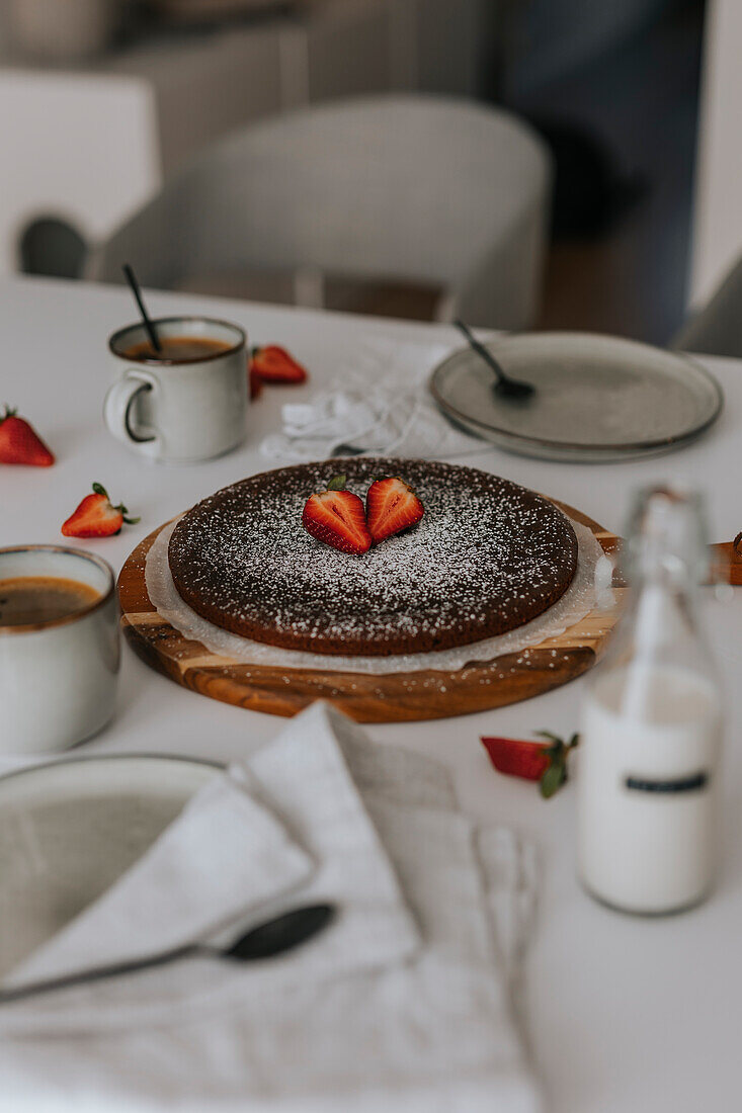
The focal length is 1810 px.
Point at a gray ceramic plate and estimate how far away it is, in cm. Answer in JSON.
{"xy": [579, 398], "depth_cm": 131.1}
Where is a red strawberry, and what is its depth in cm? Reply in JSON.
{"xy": [532, 759], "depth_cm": 91.2}
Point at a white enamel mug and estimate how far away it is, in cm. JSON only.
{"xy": [179, 393], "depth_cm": 118.5}
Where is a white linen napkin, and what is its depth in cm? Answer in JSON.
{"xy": [375, 410], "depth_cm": 126.6}
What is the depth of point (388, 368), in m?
1.368
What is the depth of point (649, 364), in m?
1.359
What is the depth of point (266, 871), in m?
0.803
